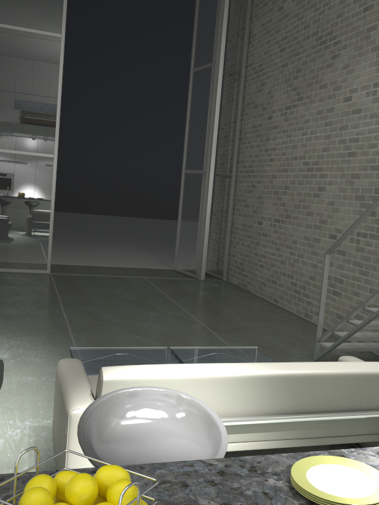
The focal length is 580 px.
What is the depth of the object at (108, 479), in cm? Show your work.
Endpoints: (98, 493), (128, 473)
Real size: about 6.1 cm
Size in pixels = sqrt((128 - 98)^2 + (493 - 473)^2) = 36 px
Depth = focal length * real size / size in pixels = 580 * 6.1 / 36 = 98.3 cm
